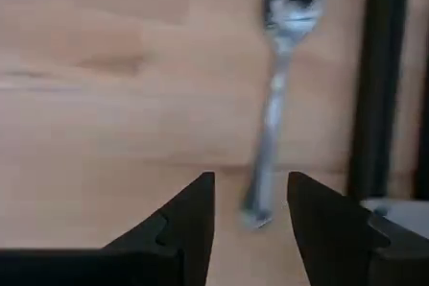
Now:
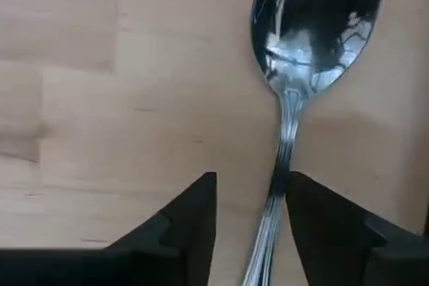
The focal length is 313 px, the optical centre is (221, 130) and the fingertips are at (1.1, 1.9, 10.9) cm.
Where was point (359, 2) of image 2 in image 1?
out of view
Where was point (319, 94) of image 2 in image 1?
[299, 41]
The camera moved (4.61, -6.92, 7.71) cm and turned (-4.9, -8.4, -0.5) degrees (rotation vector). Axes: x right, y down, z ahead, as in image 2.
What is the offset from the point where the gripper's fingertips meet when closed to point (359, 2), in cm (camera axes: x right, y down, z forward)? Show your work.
Same point in image 1: out of view, so can't triangulate
Depth by eye ≈ 10.3 cm
Right of the camera = (x - centre x) · depth / focal length = (359 - 221) · 10.3 / 313 = 4.5 cm
Down from the camera = (y - centre y) · depth / focal length = (2 - 130) · 10.3 / 313 = -4.2 cm
Offset = (right, down, depth) - fingertips = (4.5, -4.2, 10.3) - (1.1, 1.9, 10.9) = (3.4, -6.1, -0.6) cm
Would closing now pinch that exact spot? no
